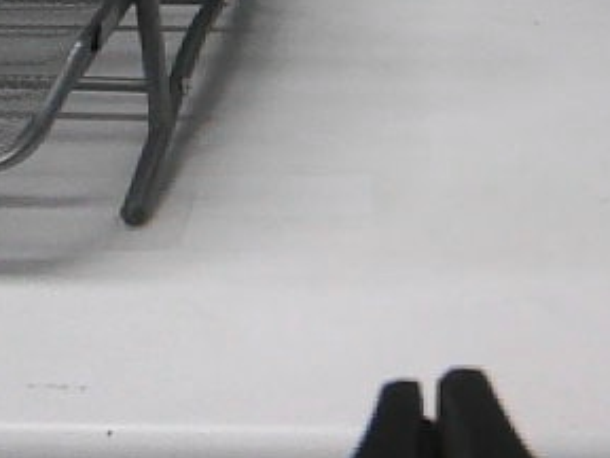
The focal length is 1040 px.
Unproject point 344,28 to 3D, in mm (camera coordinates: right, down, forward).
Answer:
(22, -113, 584)

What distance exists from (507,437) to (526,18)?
0.518m

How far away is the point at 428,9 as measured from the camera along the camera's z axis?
1.960 feet

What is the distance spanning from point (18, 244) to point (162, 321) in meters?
0.082

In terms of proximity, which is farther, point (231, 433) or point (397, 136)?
point (397, 136)

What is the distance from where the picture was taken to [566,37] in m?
0.561

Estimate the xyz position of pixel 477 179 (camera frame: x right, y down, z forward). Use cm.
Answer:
(7.6, -2.2, 45.5)

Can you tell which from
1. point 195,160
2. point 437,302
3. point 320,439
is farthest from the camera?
point 195,160

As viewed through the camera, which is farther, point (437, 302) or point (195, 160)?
point (195, 160)

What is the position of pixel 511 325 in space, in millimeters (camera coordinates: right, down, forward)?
(75, 35, 377)

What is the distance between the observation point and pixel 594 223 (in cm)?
42.3

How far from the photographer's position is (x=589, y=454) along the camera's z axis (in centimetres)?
32.8

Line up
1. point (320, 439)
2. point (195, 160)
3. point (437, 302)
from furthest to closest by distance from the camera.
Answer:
point (195, 160)
point (437, 302)
point (320, 439)

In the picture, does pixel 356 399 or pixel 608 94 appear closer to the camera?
pixel 356 399

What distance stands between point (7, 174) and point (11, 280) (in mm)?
79

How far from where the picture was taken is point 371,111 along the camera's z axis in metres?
0.509

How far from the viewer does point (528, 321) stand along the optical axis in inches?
14.86

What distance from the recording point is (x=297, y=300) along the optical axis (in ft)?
1.304

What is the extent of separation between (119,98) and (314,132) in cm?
10.5

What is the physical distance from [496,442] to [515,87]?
443mm

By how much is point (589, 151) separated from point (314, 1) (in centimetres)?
21.9

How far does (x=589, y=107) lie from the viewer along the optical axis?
0.499 meters

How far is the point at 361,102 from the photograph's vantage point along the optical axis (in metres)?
0.517
